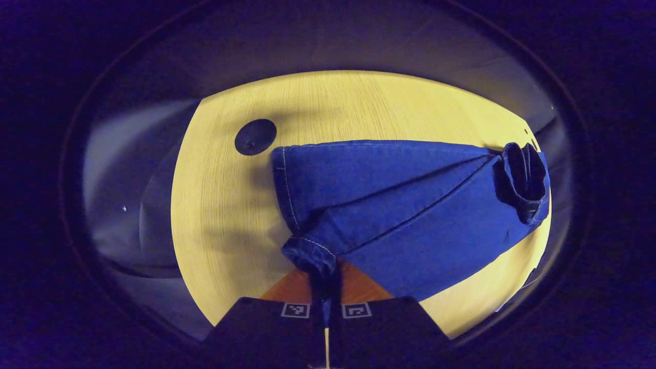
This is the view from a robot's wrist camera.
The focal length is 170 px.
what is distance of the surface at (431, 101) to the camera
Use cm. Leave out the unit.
16.5
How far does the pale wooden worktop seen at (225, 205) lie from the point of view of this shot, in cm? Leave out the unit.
14.3
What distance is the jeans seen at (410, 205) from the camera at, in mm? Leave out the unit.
141
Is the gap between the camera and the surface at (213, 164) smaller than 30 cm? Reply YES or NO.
YES.
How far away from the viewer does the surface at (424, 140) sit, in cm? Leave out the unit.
15.5
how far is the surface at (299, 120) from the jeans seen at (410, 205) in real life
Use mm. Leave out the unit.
150
